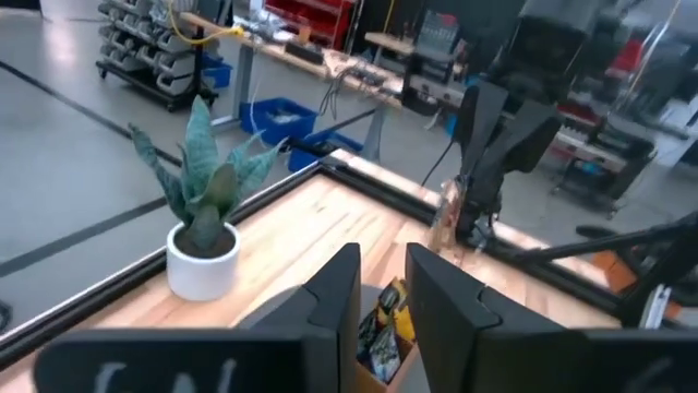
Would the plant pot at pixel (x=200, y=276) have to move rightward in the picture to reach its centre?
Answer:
yes
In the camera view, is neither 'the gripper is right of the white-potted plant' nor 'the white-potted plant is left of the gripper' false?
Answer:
yes
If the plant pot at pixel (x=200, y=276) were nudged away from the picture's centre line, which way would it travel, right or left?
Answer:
left
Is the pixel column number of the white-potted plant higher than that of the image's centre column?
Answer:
no
